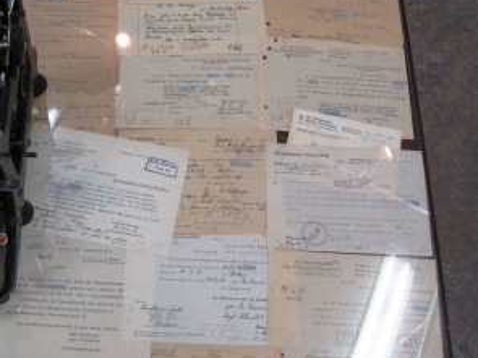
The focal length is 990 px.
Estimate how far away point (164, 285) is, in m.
1.180
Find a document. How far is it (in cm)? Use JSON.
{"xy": [341, 313], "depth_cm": 117.6}
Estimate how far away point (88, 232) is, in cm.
119.9
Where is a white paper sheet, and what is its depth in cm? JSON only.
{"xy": [347, 211], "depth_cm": 122.1}
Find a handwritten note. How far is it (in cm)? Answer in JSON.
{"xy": [331, 5], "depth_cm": 132.8}
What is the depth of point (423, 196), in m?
1.234
